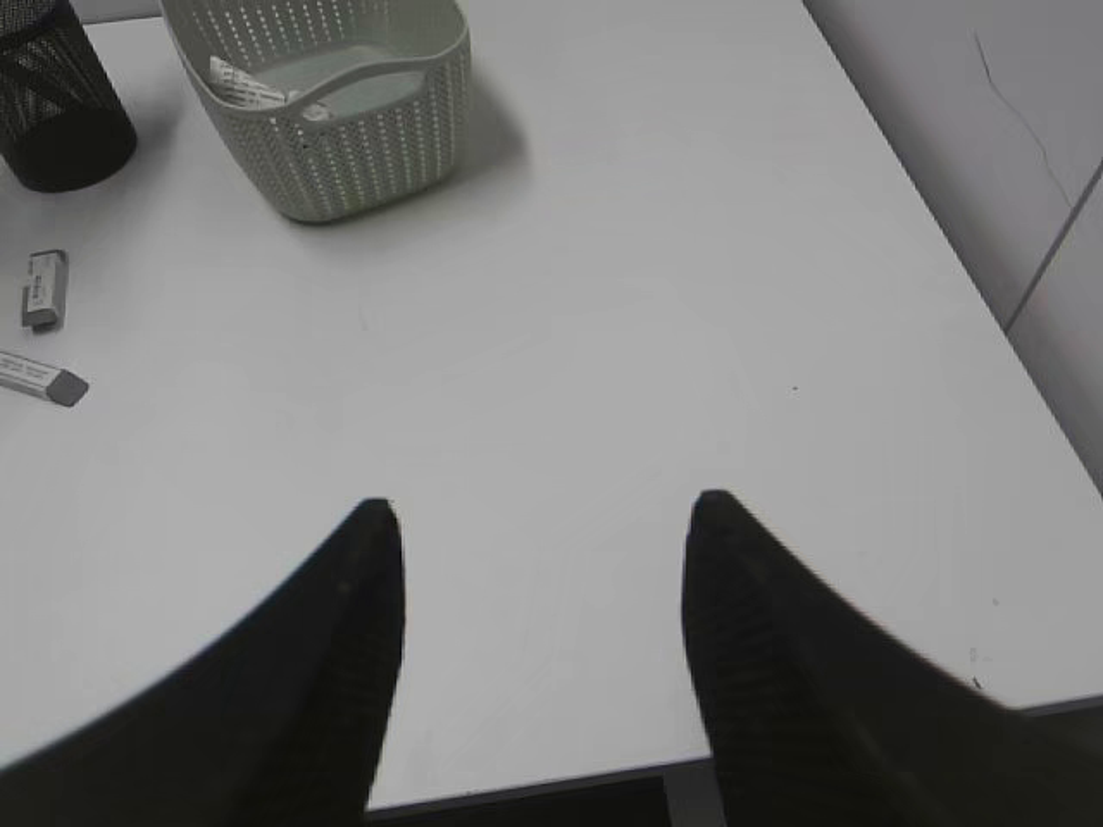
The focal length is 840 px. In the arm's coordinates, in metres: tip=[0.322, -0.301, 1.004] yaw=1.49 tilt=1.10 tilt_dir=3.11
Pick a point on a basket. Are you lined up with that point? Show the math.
Basket: pixel (385, 64)
Spot straight below the gripper: below the image
Error right in the image ≈ -0.088 m
Error up in the image ≈ 0.345 m
Image right, in the arm's axes = (cos(yaw), sin(yaw)) = (cos(1.49), sin(1.49)) = (0.081, 0.997)
Image up, in the arm's axes = (-sin(yaw), cos(yaw)) = (-0.997, 0.081)
Move = error right × image right + error up × image up = -0.088 × (0.081, 0.997) + 0.345 × (-0.997, 0.081) = (-0.351, -0.060) m
Goal = tip + move = (0.322, -0.301) + (-0.351, -0.060) = (-0.029, -0.361) m
Distance to move = √((-0.351)² + (-0.060)²) = 0.356 m
Lined up (within 0.02 m)? 0.356 ≥ 0.02, so no
